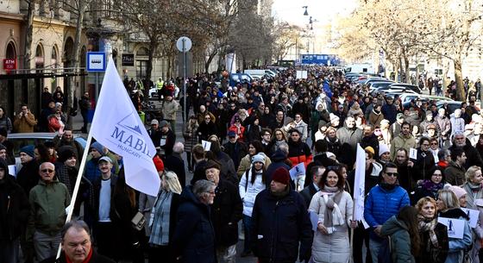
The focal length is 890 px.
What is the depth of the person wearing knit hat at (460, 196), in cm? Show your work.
Endpoints: (448, 184), (465, 207)
Physical size ~ 31.3 cm
Size in pixels = sqrt((465 - 448)**2 + (207 - 184)**2) = 29 px
Distance = focal length * physical size / size in pixels = 890 * 31.3 / 29 = 960.6 cm
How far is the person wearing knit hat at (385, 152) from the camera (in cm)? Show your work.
Endpoints: (384, 143), (384, 163)
Physical size ~ 28.6 cm
Size in pixels = 163 - 143 = 20 px
Distance = focal length * physical size / size in pixels = 890 * 28.6 / 20 = 1272.7 cm
